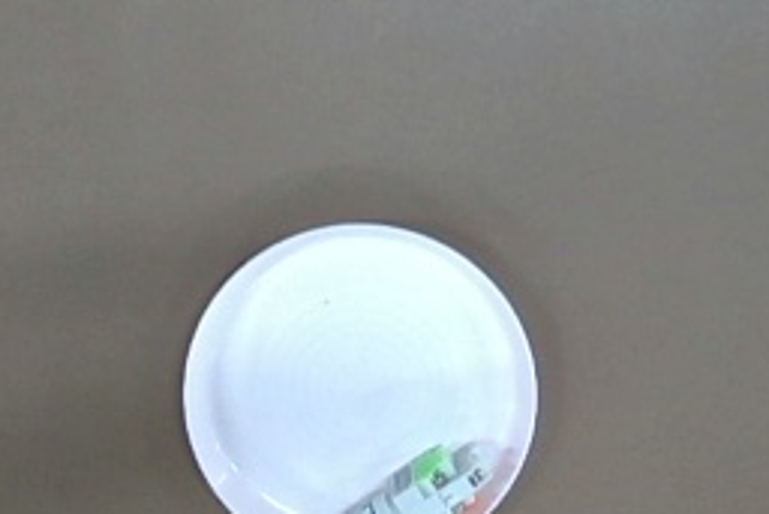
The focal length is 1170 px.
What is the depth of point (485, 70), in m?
0.60
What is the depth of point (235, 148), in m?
0.61
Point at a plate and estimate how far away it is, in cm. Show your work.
Position in the image: (355, 347)
Opposite edges: (184, 396), (536, 396)
Apparent size = 536 - 184 = 352 px
Actual size ≈ 18.5 cm
Depth = focal length * actual size / apparent size = 1170 * 18.5 / 352 = 61.5 cm
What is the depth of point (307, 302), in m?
0.62
